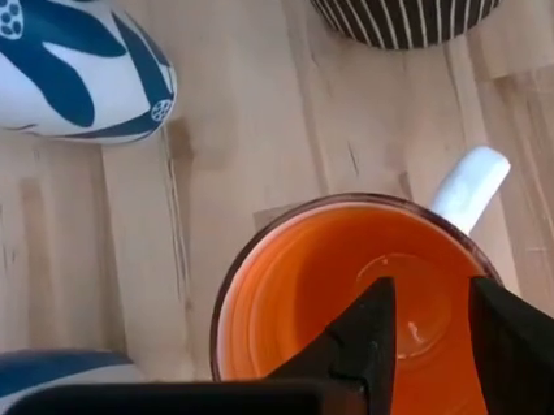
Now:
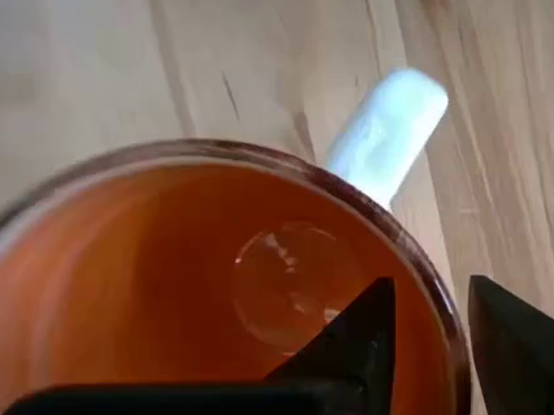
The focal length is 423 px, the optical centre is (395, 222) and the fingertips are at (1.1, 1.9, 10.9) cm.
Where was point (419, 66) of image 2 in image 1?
[495, 134]
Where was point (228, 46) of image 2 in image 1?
[353, 124]
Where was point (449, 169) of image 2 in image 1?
[520, 215]
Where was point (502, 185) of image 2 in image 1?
out of view
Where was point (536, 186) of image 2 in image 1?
out of view
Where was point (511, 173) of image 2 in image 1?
out of view
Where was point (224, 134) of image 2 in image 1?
[348, 188]
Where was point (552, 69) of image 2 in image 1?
out of view
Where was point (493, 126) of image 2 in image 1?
out of view
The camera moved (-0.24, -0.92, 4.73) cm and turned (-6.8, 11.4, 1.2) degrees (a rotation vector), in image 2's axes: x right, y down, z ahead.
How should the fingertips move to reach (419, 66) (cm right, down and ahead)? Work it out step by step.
Match in image 1: (495, 134)
Lens distortion: small
Without the rotation = (495, 134) rotated by (6.8, -11.4, -1.2) degrees = (408, 82)
Shift in y = 82 - 66 = 16 px
Pixels from centre = 82 - 222 = -140 px
Depth = (focal length · move down - pixels from centre · move ahead) / shift = (423 · (-0.92) - (-140) · 4.73) / 16 = (-389.16 - (-662.2)) / 16 = 273.04 / 16 = 17.1 cm
Right of the camera = (x - centre x) · depth / focal length = (419 - 395) · 17.1 / 423 = 1.0 cm
Down from the camera = (y - centre y) · depth / focal length = (66 - 222) · 17.1 / 423 = -6.3 cm
Offset = (right, down, depth) - fingertips = (1.0, -6.3, 17.1) - (1.1, 1.9, 10.9) = (-0.1, -8.2, 6.2) cm
Between the fingers? no
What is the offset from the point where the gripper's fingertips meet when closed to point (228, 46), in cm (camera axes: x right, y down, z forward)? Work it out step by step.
Match in image 1: (353, 124)
Lens distortion: small
Without the rotation = (353, 124) rotated by (6.8, -11.4, -1.2) degrees = (259, 66)
Shift in x = 259 - 228 = 31 px
Pixels from centre = 259 - 395 = -136 px
Depth = (focal length · move right - pixels from centre · move ahead) / shift = (423 · (-0.24) - (-136) · 4.73) / 31 = (-101.52 - (-643.28)) / 31 = 541.76 / 31 = 17.5 cm
Right of the camera = (x - centre x) · depth / focal length = (228 - 395) · 17.5 / 423 = -6.9 cm
Down from the camera = (y - centre y) · depth / focal length = (46 - 222) · 17.5 / 423 = -7.3 cm
Offset = (right, down, depth) - fingertips = (-6.9, -7.3, 17.5) - (1.1, 1.9, 10.9) = (-8.0, -9.2, 6.6) cm
Between the fingers? no
